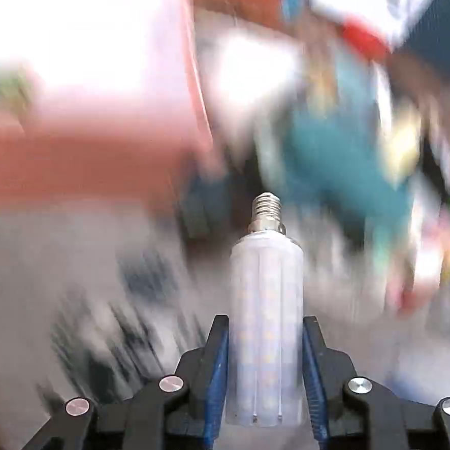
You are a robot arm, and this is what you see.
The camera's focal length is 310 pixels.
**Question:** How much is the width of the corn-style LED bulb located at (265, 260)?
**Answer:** 2.6 centimetres

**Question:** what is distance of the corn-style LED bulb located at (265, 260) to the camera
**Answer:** 11.4 centimetres

